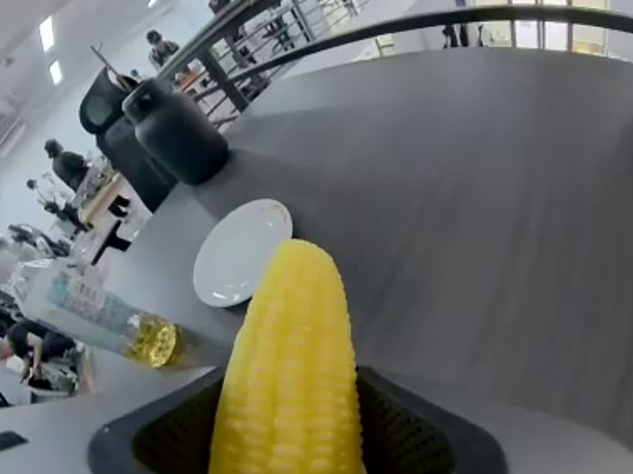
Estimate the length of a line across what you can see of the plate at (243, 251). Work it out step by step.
Real span ~ 13.6 cm
Edges: (205, 302), (273, 201)
Span in pixels = sqrt((273 - 205)**2 + (302 - 201)**2) = 122 px
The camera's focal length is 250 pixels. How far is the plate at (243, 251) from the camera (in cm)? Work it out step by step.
Depth = focal length * real span / span in pixels = 250 * 13.6 / 122 = 27.9 cm
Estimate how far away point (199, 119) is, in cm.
40.7
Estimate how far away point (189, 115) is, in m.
0.389
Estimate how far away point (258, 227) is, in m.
0.286
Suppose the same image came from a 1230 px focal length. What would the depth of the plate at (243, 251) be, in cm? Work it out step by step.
Depth = focal length * real span / span in pixels = 1230 * 13.6 / 122 = 137.1 cm
